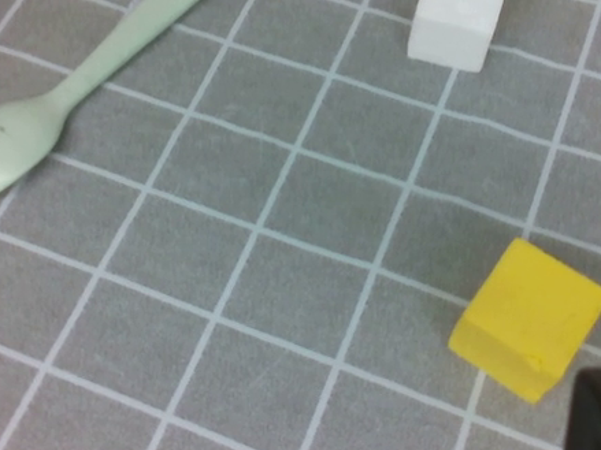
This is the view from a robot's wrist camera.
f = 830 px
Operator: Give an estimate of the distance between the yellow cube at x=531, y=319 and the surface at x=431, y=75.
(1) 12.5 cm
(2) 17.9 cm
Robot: 1
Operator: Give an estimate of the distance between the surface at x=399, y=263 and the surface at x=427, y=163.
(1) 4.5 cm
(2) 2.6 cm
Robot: 1
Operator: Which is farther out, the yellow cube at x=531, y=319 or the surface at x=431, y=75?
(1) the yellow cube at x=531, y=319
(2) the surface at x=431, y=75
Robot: 2
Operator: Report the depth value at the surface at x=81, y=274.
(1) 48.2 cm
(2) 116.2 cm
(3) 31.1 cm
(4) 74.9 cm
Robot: 3
